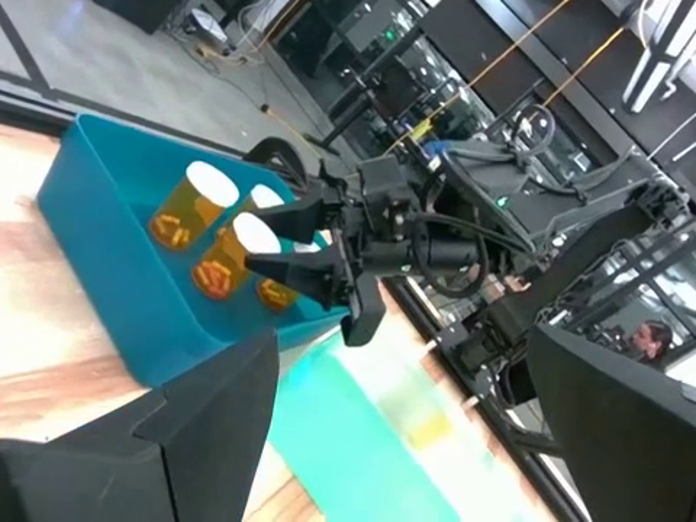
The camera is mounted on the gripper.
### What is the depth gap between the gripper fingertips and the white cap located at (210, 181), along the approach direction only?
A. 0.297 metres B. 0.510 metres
A

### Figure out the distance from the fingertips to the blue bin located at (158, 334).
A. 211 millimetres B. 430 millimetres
A

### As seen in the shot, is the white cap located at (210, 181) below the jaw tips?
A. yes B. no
B

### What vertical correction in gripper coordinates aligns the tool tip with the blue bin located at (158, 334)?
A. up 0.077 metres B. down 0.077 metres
B

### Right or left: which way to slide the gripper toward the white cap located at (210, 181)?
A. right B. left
B

